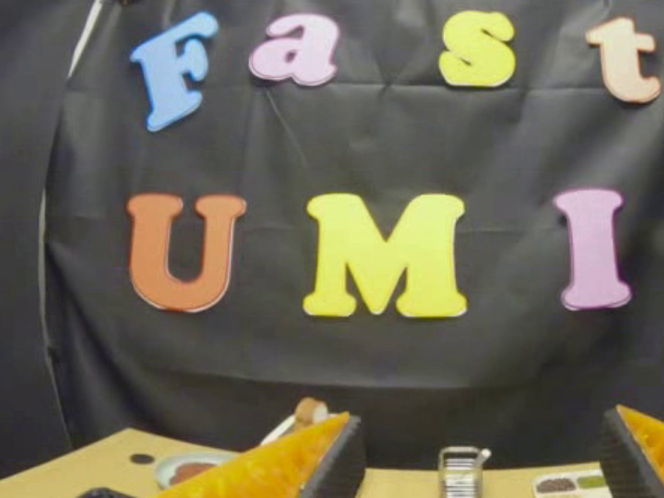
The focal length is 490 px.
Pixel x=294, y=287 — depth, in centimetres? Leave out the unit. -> 110.1
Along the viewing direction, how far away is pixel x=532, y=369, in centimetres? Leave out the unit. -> 93.7
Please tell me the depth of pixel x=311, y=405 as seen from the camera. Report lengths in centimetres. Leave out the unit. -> 78.2
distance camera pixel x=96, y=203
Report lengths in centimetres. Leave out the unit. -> 128.5
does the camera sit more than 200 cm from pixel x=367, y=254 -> no
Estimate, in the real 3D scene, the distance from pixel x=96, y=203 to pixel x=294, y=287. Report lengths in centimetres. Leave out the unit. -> 66.6
